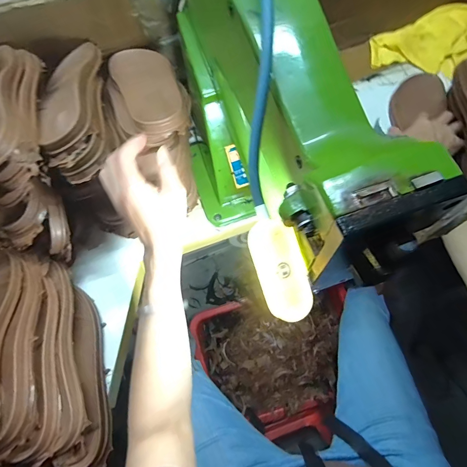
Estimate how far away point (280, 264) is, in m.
0.223
